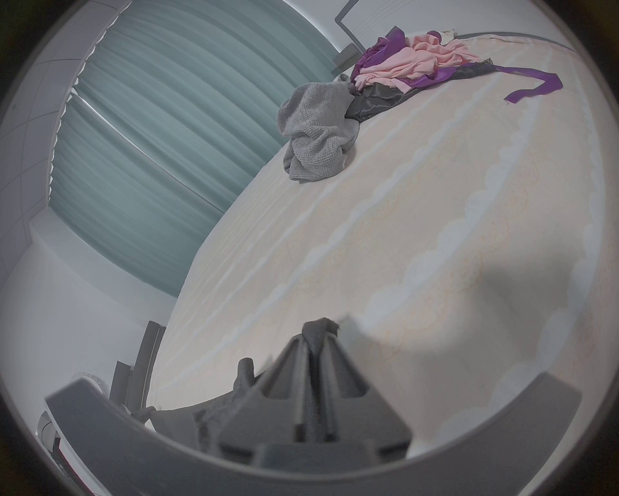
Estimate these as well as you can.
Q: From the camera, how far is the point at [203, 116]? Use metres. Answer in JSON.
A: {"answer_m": 0.948}
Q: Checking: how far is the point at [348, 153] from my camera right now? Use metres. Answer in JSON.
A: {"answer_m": 0.233}
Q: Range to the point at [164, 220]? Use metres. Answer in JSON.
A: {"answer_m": 1.355}
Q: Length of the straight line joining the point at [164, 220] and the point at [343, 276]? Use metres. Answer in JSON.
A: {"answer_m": 1.958}
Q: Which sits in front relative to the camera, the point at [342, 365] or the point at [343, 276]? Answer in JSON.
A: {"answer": "point at [342, 365]"}
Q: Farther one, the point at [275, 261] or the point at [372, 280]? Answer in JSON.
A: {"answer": "point at [275, 261]"}
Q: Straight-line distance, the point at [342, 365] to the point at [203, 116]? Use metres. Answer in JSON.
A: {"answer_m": 1.628}
